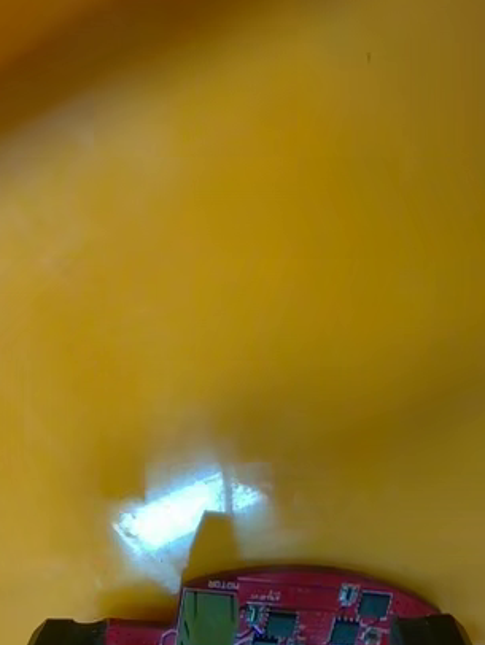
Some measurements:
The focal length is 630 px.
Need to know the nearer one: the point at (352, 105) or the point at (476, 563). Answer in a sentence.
Comparing the point at (352, 105) with the point at (476, 563), the nearer to the camera is the point at (352, 105).

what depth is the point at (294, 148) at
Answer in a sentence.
The point at (294, 148) appears at a camera distance of 8.6 cm.

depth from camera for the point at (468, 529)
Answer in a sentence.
The distance between the lens and the point at (468, 529) is 11.9 cm.

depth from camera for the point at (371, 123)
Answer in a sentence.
The point at (371, 123) appears at a camera distance of 8.5 cm.

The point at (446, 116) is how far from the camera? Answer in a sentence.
The depth of the point at (446, 116) is 8.5 cm.

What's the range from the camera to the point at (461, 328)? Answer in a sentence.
The point at (461, 328) lies at roughly 9.9 cm from the camera.

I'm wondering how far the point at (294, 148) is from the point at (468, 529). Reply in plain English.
Straight-line distance, the point at (468, 529) to the point at (294, 148): 8.1 cm.

